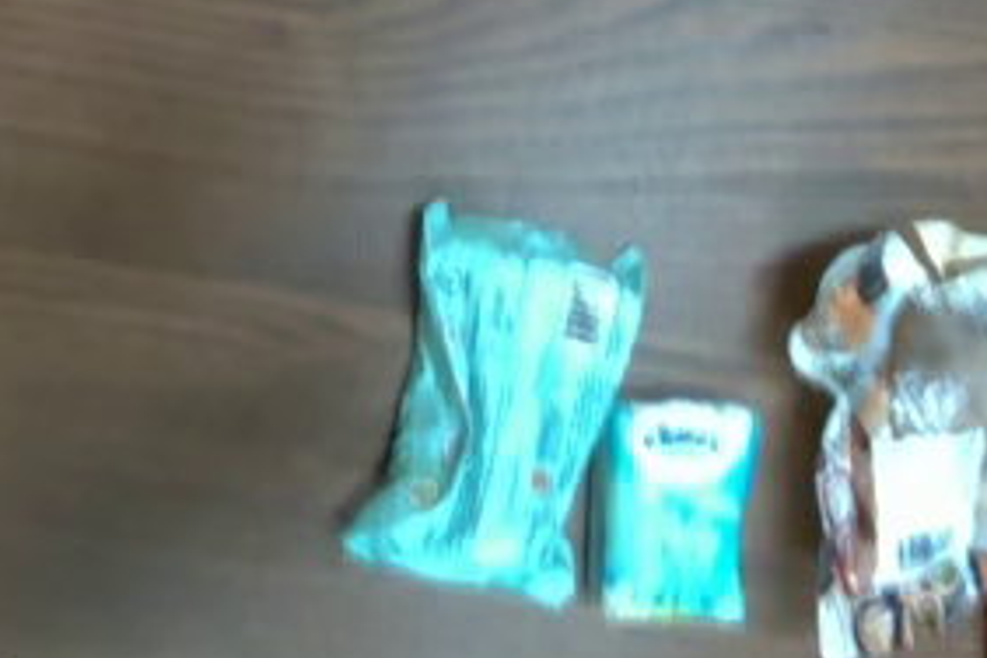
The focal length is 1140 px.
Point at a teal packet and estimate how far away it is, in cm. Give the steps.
Pixel: (530, 313)
Edges: (456, 582), (540, 228)
Size in the image = √((540 − 456)² + (582 − 228)²) = 364 px
Actual size ≈ 12.1 cm
Distance from the camera = focal length × actual size / size in the image = 1140 × 12.1 / 364 = 37.9 cm
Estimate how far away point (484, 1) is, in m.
0.391
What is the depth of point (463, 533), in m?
0.366
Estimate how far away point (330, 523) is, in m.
0.403
